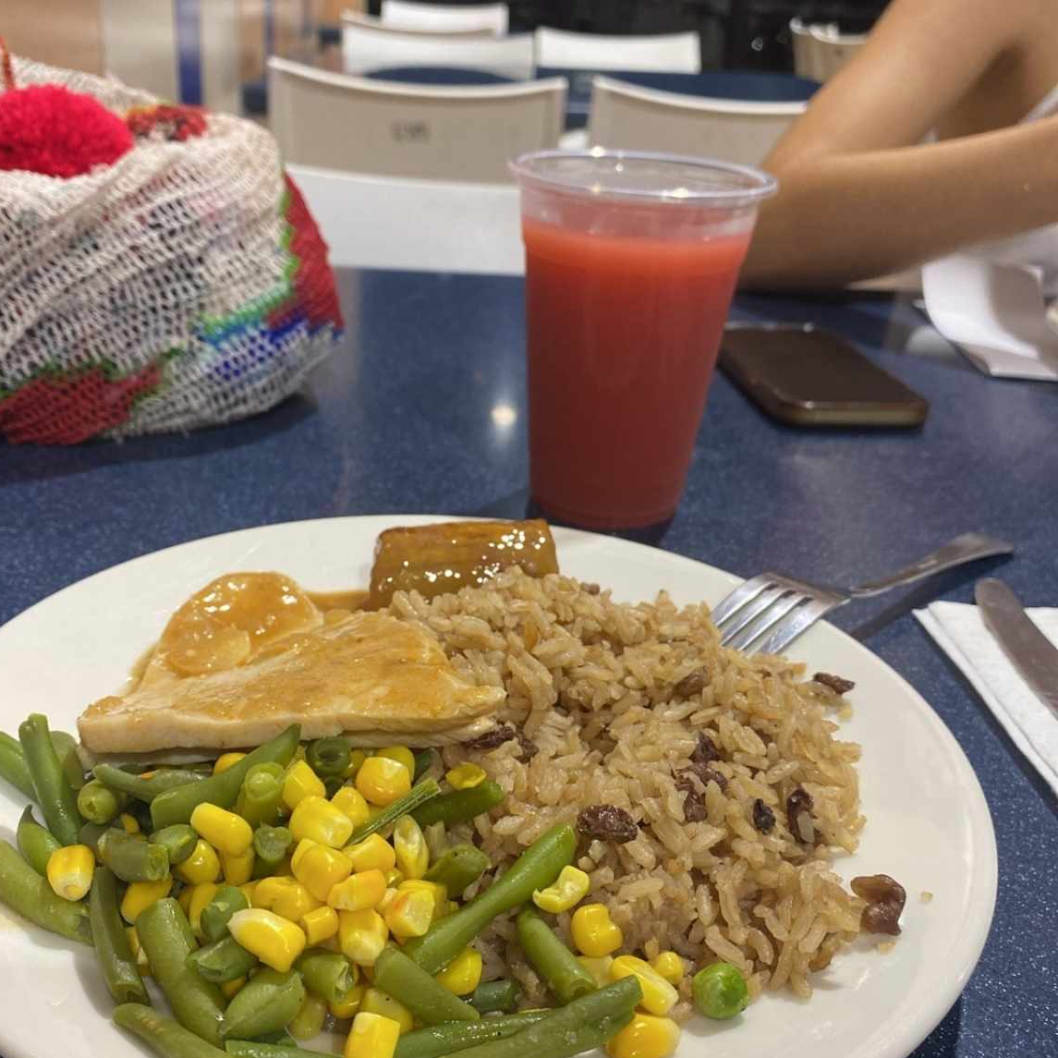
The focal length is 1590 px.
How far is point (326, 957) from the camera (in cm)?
34.4
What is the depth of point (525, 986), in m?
0.353
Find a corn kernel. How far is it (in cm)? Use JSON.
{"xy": [644, 1039], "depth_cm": 33.2}
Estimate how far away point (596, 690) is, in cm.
40.1
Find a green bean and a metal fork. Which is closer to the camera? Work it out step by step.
Green bean: at (542, 1041), depth ≈ 33.0 cm
Metal fork: at (808, 602), depth ≈ 44.9 cm
Depths: 33.0 < 44.9
Closer: green bean
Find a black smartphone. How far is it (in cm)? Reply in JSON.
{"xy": [814, 377], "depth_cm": 63.6}
